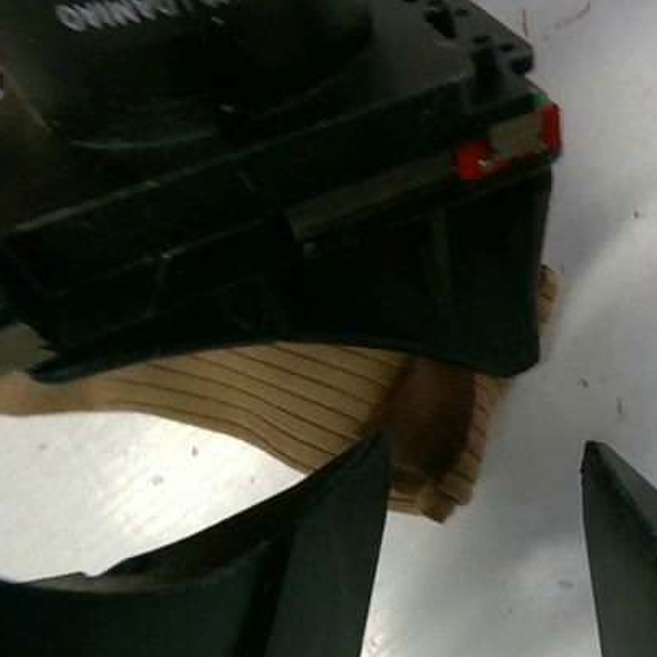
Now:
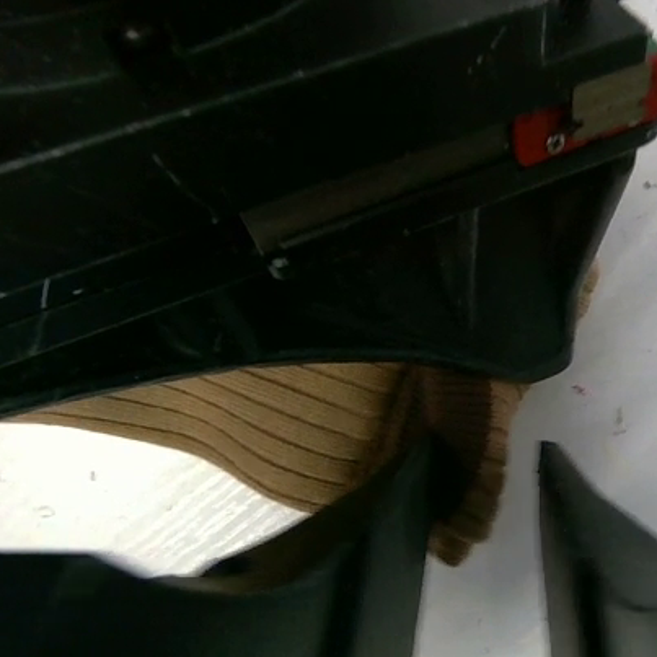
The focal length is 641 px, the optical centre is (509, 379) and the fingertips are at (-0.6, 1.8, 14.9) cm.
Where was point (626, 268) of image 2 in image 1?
[620, 280]
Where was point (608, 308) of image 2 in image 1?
[604, 314]
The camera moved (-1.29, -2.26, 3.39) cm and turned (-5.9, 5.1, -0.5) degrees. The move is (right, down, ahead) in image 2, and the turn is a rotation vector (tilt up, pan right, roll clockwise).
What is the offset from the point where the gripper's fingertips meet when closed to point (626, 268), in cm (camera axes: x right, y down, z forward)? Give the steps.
Match in image 1: (620, 280)
Lens distortion: small
With the camera's turn undone = (620, 280) rotated by (5.9, -5.1, 0.5) degrees = (565, 213)
Disparity in x = 565 − 626 = -61 px
Pixels from centre = 565 − 509 = 56 px
Depth = (focal length × move right − pixels from centre × move ahead) / disparity = (641 × (-1.29) − 56 × 3.39) / (-61) = (-826.89 − 189.84) / (-61) = -1016.73 / (-61) = 16.7 cm
Right of the camera = (x − centre x) × depth / focal length = (626 − 509) × 16.7 / 641 = 3.0 cm
Down from the camera = (y − centre y) × depth / focal length = (268 − 379) × 16.7 / 641 = -2.9 cm
Offset = (right, down, depth) − fingertips = (3.0, -2.9, 16.7) − (-0.6, 1.8, 14.9) = (3.6, -4.7, 1.8) cm
Between the fingers? no
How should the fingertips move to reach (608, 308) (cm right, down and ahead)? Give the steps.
Match in image 1: (604, 314)
Lens distortion: small
With the camera's turn undone = (604, 314) rotated by (5.9, -5.1, 0.5) degrees = (548, 248)
Disparity in x = 548 − 608 = -60 px
Pixels from centre = 548 − 509 = 39 px
Depth = (focal length × move right − pixels from centre × move ahead) / disparity = (641 × (-1.29) − 39 × 3.39) / (-60) = (-826.89 − 132.21) / (-60) = -959.1 / (-60) = 16.0 cm
Right of the camera = (x − centre x) × depth / focal length = (608 − 509) × 16.0 / 641 = 2.5 cm
Down from the camera = (y − centre y) × depth / focal length = (308 − 379) × 16.0 / 641 = -1.8 cm
Offset = (right, down, depth) − fingertips = (2.5, -1.8, 16.0) − (-0.6, 1.8, 14.9) = (3.1, -3.6, 1.1) cm
Between the fingers? no
